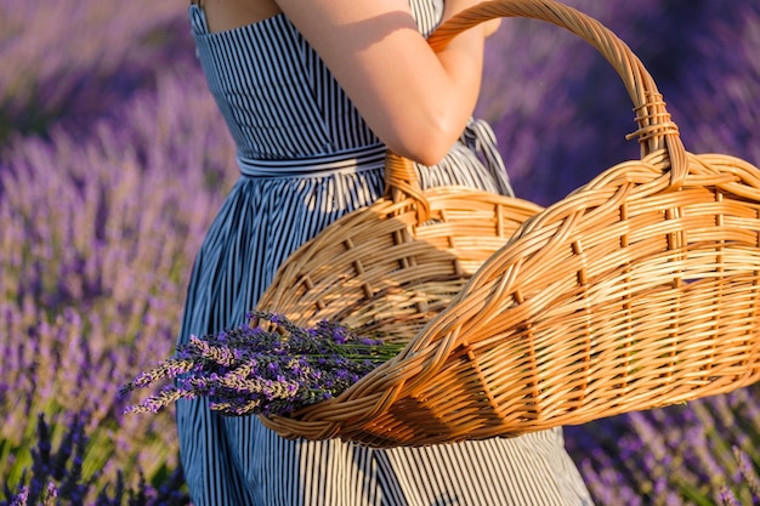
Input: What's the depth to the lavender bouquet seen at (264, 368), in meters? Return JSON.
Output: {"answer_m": 1.720}
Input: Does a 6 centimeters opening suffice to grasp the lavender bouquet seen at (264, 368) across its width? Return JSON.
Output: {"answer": false}
